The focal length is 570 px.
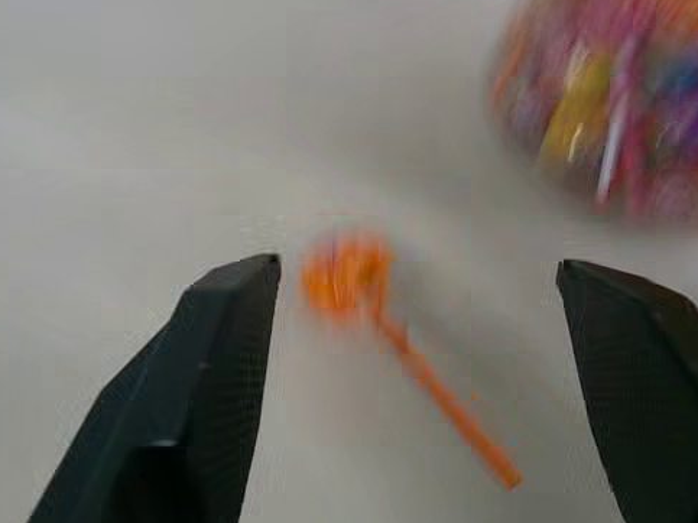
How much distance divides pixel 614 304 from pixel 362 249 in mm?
100

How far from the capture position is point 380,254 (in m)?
0.17

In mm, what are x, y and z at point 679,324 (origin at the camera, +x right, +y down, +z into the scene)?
(41, 8, 69)

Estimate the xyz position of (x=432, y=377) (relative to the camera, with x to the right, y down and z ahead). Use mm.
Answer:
(22, 31, 151)

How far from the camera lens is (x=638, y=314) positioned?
0.07 metres

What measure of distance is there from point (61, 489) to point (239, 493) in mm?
22

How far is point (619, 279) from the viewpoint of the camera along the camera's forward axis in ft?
0.28

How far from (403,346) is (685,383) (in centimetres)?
9.8

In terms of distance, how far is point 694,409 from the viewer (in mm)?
60

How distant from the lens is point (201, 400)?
6.3 centimetres

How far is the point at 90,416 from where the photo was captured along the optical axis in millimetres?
65

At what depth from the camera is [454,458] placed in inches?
5.25

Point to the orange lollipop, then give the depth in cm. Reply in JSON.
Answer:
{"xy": [344, 276], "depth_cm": 16.7}

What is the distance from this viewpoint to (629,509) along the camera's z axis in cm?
7.3
